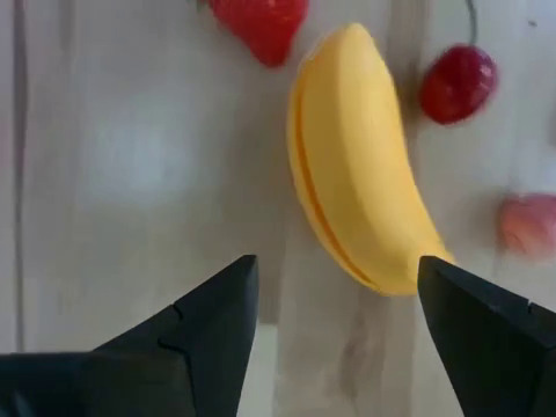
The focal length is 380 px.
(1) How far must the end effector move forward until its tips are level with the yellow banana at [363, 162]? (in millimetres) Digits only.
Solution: 11
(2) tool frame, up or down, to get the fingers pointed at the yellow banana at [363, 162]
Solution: up
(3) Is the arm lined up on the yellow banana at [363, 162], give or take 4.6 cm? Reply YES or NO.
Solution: YES
